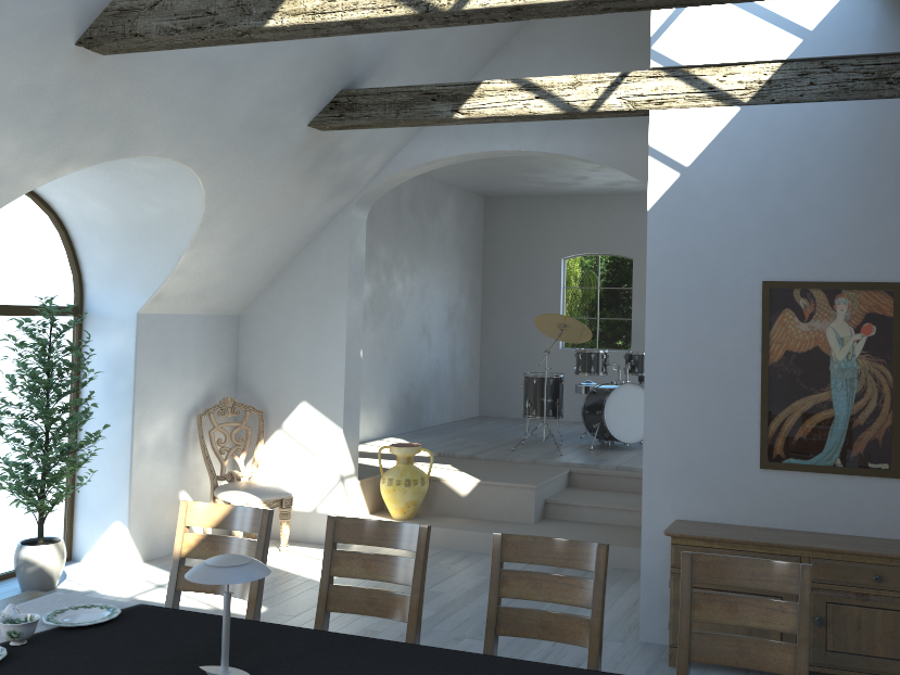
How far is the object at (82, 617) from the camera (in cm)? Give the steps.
Edge pixels: (44, 620), (121, 611)
Actual size ~ 27.5 cm
Size in the image = sqrt((121 - 44)**2 + (620 - 611)**2) = 78 px
Focal length ~ 960 px
Depth = focal length * actual size / size in the image = 960 * 27.5 / 78 = 338.5 cm
